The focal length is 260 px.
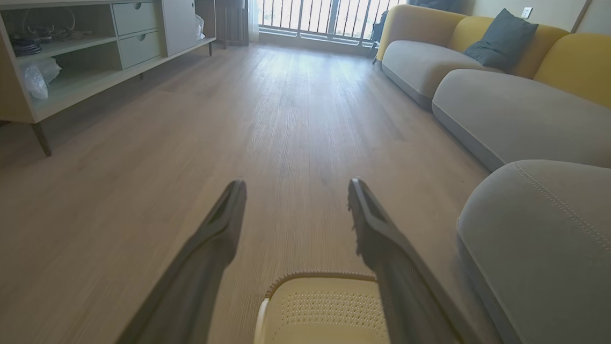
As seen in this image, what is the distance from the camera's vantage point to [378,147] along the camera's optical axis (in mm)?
1261

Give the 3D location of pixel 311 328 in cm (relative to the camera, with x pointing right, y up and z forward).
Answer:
(1.2, -31.2, 53.7)

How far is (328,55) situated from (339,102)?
1.590m

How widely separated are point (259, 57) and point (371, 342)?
2510 mm

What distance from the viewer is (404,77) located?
2.012 meters

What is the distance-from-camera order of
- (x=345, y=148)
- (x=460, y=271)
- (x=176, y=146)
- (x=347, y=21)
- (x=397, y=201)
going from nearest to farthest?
(x=460, y=271)
(x=397, y=201)
(x=176, y=146)
(x=345, y=148)
(x=347, y=21)

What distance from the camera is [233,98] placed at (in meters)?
1.565

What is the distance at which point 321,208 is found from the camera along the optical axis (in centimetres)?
85.9

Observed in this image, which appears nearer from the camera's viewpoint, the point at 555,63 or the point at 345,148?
the point at 345,148

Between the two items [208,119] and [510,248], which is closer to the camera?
[510,248]

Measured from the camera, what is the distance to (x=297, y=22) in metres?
3.263

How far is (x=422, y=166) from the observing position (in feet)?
3.823

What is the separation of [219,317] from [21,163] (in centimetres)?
92.0

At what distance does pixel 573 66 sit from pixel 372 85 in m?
1.240

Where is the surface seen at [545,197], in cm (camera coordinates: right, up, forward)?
(44.9, -4.9, 47.9)

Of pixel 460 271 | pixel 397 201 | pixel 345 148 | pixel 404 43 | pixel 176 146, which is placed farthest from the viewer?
pixel 404 43

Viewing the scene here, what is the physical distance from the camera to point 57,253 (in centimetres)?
62.6

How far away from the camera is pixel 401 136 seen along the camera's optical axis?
4.584ft

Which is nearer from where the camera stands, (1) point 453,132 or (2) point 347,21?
(1) point 453,132

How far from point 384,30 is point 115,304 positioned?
9.566ft

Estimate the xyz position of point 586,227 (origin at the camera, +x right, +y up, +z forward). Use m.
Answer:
(0.452, -0.090, 0.405)

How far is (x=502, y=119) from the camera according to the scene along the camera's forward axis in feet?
3.547

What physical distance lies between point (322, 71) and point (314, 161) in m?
1.517
